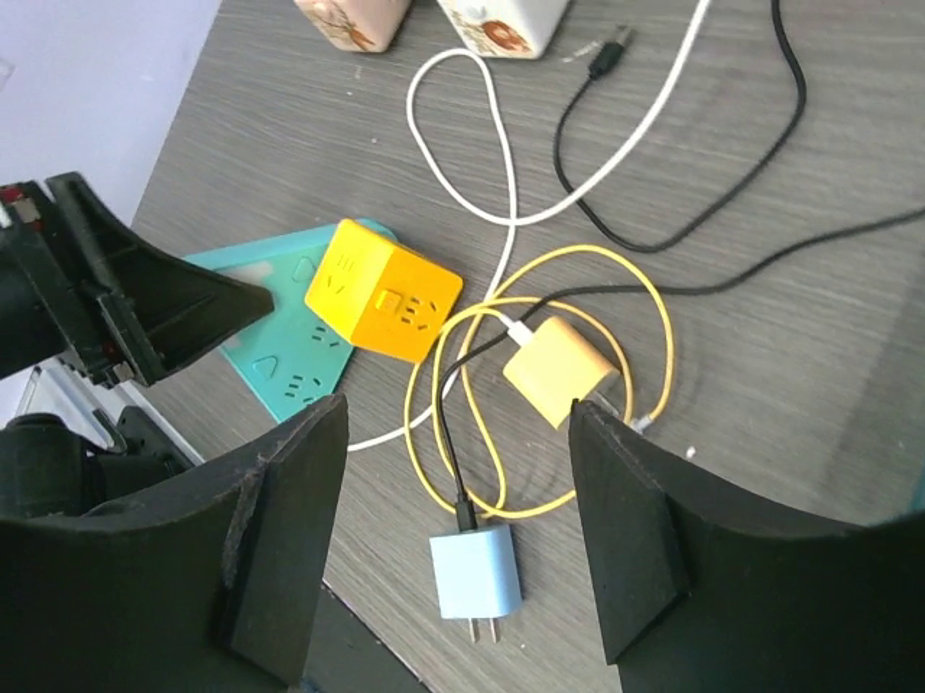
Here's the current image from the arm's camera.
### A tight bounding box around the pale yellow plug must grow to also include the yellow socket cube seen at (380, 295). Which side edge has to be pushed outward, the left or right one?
Left

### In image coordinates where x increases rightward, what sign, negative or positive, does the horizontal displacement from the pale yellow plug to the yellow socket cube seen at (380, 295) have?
Negative

